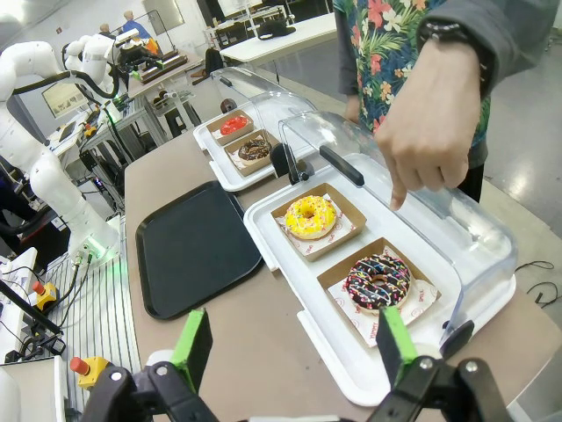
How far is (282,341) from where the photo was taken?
0.45 m

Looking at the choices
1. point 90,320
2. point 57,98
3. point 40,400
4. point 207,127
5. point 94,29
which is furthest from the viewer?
point 94,29

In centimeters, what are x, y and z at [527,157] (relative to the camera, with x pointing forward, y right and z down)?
(155.4, 155.6, -37.8)

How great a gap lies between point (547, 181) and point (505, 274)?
66.17 inches

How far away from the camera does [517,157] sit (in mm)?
1580

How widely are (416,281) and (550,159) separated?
1895mm

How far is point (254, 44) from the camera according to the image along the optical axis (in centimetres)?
201.8

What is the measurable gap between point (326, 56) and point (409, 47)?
12.522 ft

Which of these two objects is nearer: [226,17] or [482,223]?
[482,223]

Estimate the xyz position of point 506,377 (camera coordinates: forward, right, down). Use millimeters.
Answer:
(301, 293, 209)

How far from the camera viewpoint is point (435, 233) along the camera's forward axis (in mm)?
326

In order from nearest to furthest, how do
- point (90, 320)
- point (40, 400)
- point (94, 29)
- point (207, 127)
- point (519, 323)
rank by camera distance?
point (519, 323)
point (40, 400)
point (90, 320)
point (207, 127)
point (94, 29)

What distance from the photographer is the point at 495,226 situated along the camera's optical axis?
0.30 metres

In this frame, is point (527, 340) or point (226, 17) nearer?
point (527, 340)

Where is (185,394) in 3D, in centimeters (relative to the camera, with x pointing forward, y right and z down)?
(9.5, -3.3, 6.2)

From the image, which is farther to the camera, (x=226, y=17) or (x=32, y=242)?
(x=226, y=17)

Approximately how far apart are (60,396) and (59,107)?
278.2 cm

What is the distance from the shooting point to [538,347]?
1.002 feet

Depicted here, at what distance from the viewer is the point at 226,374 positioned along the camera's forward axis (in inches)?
17.21

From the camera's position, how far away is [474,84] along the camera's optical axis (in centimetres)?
21.9

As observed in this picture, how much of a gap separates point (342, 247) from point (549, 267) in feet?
4.01

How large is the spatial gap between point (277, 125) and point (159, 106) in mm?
2083

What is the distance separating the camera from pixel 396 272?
42.5 cm
